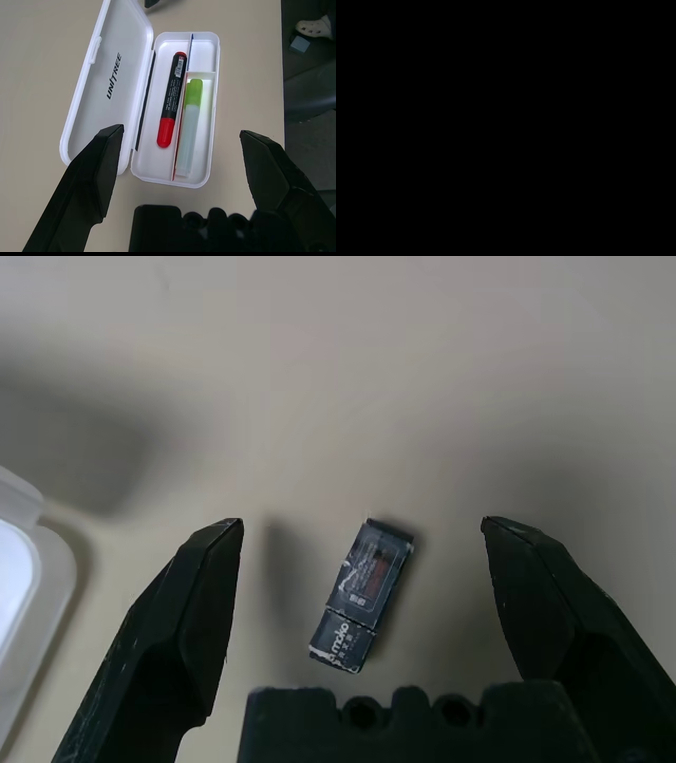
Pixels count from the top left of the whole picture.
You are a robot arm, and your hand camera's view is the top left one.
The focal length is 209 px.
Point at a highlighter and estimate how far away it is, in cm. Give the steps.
Position in the image: (191, 126)
Edge pixels: (182, 176), (195, 78)
Size in pixels = √((195 - 182)² + (176 - 78)²) = 99 px
Real size ≈ 11.2 cm
Depth = focal length · real size / size in pixels = 209 · 11.2 / 99 = 23.6 cm
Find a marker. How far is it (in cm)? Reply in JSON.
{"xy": [171, 99], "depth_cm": 24.6}
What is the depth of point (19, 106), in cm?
30.1
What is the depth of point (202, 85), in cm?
26.0
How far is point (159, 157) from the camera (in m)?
0.24
